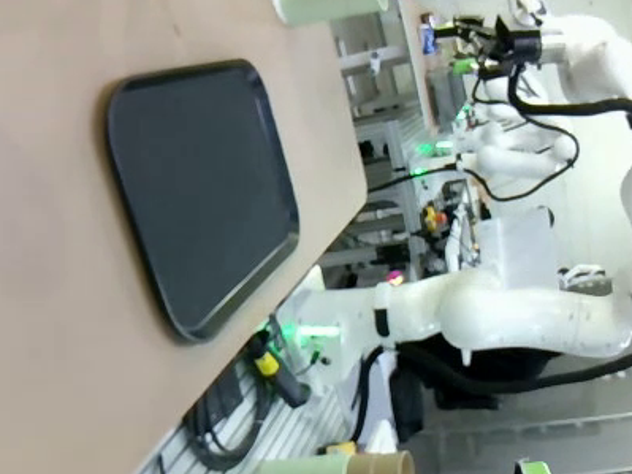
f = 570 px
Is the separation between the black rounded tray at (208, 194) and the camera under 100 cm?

Yep

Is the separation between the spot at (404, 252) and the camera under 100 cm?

Nope

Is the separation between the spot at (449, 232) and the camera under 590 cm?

Yep

